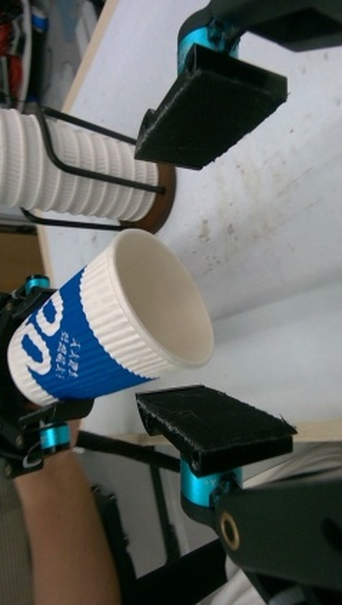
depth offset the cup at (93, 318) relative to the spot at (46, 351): -0.020 metres.
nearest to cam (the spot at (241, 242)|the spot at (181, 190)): The spot at (241, 242).
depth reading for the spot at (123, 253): 0.137 metres.
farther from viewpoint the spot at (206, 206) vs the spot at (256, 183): The spot at (206, 206).
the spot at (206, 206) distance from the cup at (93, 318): 0.197 metres.
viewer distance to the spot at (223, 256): 0.273 metres.
